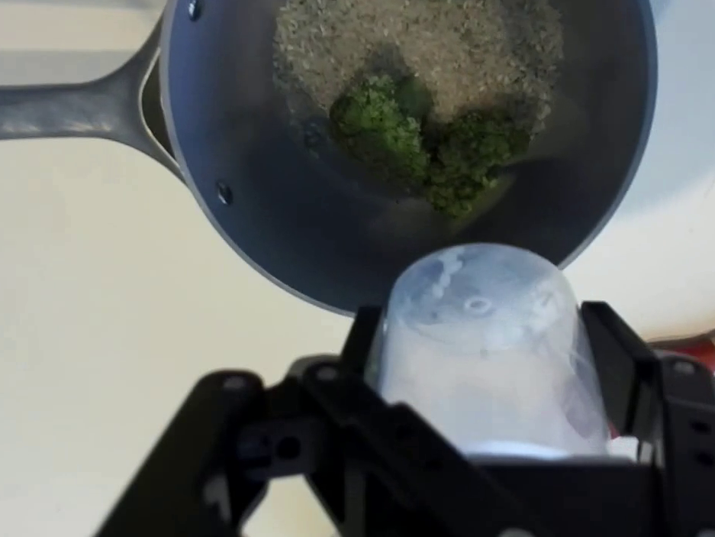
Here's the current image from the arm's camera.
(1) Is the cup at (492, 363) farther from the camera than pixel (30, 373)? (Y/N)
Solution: N
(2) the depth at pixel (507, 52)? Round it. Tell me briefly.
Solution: Its depth is about 31 cm.
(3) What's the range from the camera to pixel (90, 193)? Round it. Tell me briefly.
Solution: The camera is 41 cm from pixel (90, 193).
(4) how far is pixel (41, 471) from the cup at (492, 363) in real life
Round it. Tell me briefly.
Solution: Best guess: 58 cm.
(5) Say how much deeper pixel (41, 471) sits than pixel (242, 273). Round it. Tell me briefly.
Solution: Roughly 14 cm farther from the camera.
